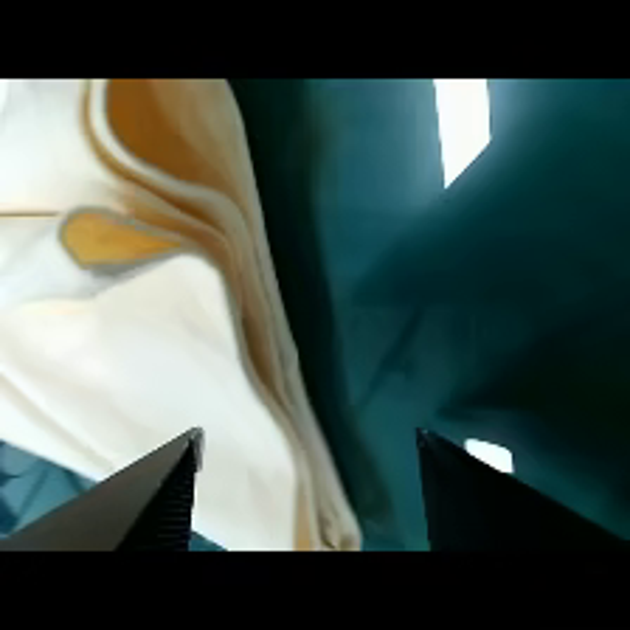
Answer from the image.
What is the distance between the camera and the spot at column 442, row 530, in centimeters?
about 14.4 centimeters
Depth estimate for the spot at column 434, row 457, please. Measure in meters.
about 0.147 meters
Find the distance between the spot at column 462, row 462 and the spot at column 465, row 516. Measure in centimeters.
about 1.3 centimeters
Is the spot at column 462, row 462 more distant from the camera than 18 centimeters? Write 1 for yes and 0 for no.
0
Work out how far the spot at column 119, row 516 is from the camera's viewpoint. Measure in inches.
about 4.6 inches
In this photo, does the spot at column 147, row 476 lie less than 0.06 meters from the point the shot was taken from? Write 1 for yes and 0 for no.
0
